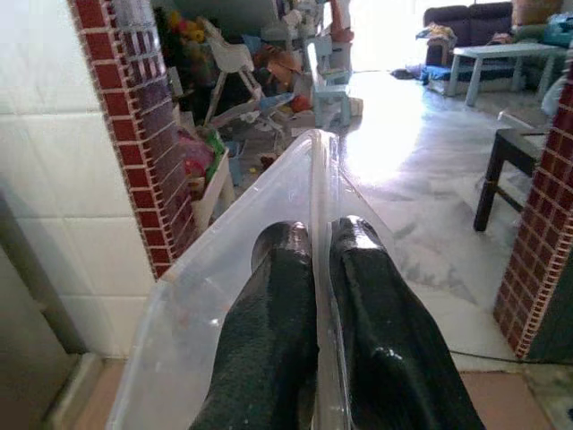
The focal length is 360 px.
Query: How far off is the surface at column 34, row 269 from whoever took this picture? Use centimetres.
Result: Around 84.5 cm.
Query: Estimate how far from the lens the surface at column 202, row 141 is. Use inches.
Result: Around 45.7 in.
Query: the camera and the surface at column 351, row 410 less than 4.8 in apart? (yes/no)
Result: Yes.
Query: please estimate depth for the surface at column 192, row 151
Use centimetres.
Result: Around 109.3 cm.
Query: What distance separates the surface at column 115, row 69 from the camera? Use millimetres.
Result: Around 600 mm.
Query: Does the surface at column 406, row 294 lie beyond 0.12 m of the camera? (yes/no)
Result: No.
